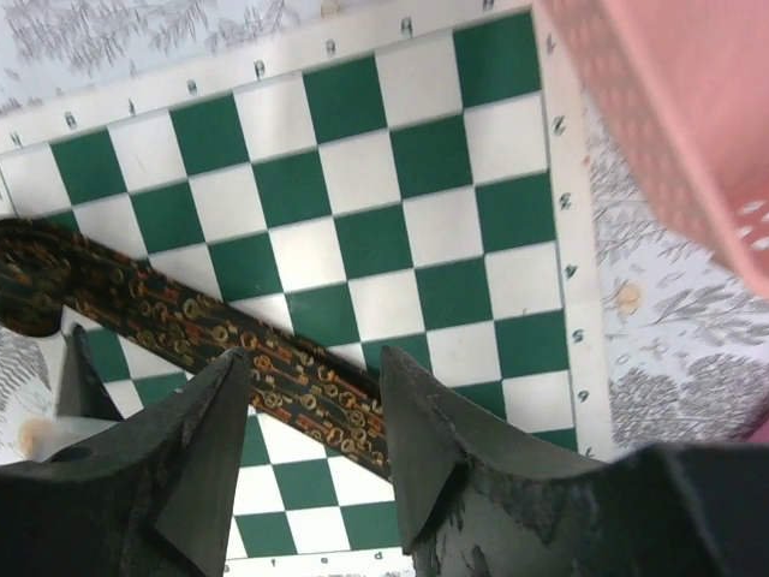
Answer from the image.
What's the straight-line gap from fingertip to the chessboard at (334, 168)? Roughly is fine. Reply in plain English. Distance is 15 centimetres.
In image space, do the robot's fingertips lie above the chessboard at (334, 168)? No.
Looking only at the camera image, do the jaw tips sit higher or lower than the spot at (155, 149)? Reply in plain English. The jaw tips are lower in the camera image.
